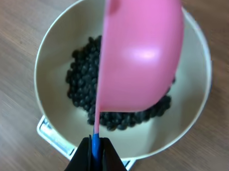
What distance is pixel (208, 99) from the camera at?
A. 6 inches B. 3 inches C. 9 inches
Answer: C.
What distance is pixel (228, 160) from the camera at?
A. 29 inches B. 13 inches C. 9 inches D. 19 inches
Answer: C.
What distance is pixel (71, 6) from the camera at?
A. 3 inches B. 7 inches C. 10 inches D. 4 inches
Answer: B.
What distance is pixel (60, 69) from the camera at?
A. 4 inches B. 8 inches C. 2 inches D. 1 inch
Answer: B.
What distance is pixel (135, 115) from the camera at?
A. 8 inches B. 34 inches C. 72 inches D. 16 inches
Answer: A.
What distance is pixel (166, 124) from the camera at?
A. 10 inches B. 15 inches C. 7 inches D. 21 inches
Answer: C.
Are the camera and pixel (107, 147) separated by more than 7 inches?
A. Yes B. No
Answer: B.
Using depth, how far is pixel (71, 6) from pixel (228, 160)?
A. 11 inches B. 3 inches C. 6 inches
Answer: A.
